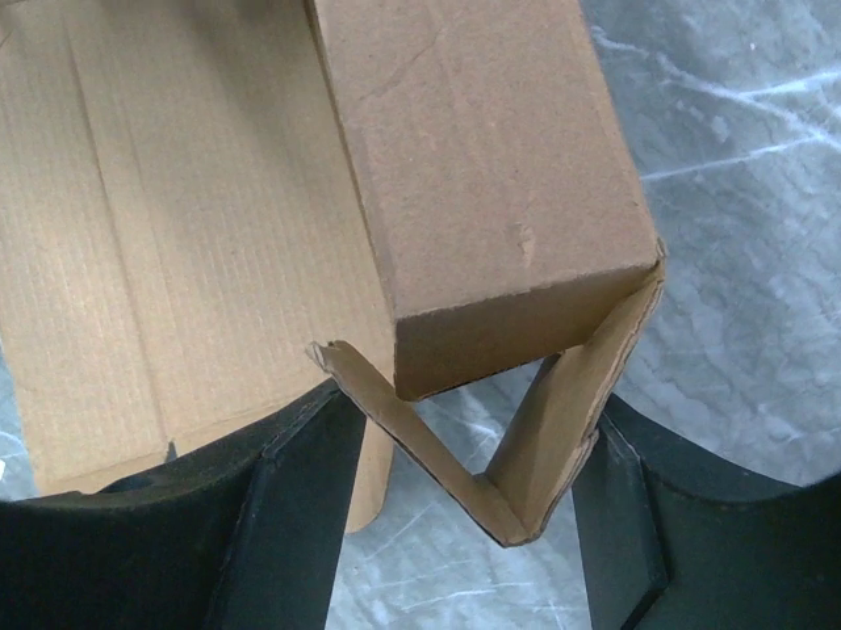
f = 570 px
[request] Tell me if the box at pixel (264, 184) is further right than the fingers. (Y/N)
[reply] N.
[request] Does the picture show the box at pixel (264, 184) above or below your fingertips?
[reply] Above.
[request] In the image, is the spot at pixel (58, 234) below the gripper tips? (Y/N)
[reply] N.
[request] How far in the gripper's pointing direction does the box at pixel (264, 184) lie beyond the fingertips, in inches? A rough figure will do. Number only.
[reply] 4
